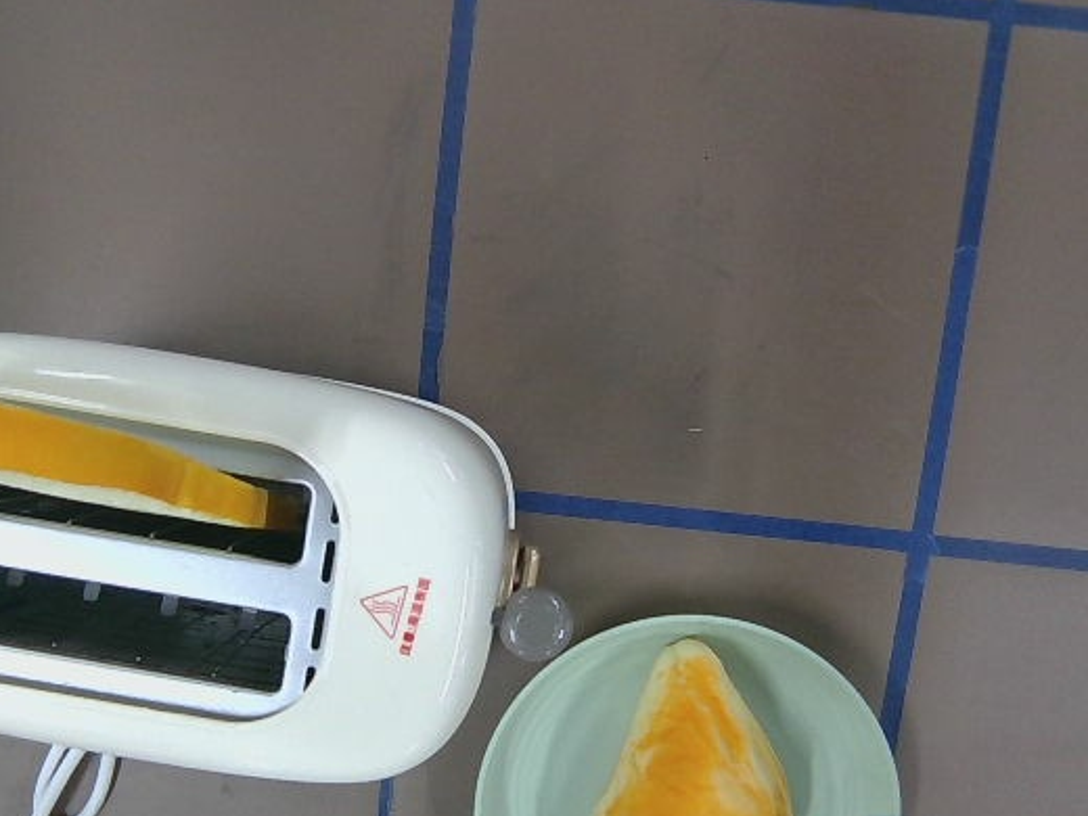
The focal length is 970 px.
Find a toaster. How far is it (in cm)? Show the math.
Location: (310, 651)
Edge pixels: (133, 756), (203, 358)
Apparent span = √((203 − 133)² + (756 − 358)²) = 404 px
True span ≈ 12.9 cm
Distance = focal length × true span ÷ apparent span = 970 × 12.9 ÷ 404 = 31.0 cm
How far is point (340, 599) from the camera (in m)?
0.30
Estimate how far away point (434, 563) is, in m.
0.30
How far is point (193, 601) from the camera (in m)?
0.33
